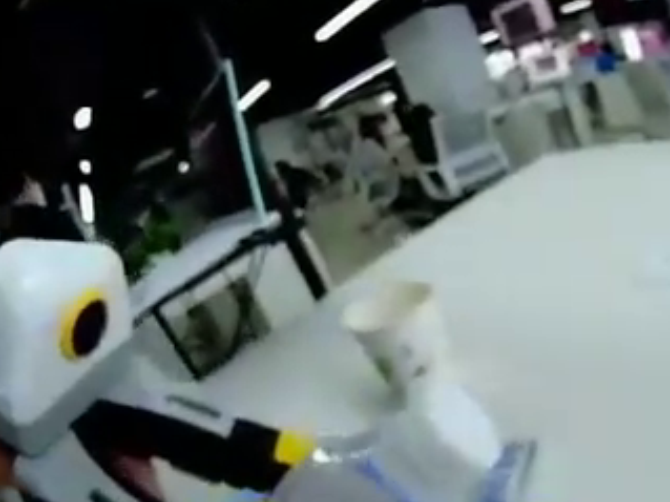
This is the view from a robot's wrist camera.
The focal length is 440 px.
Which object, point (114, 295) or point (232, 80), has more distance to the camera? Return JSON. -> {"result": "point (232, 80)"}
Which object, point (341, 393) or point (330, 314), has more distance to the camera? Return JSON. -> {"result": "point (330, 314)"}
Which object, point (416, 40) or point (538, 114), has more distance to the camera? Return JSON. -> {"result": "point (416, 40)"}
Work out how far point (412, 297) is from the camera's viewpoint. Give it in cm. No need to be exact. Return JSON. -> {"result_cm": 34}
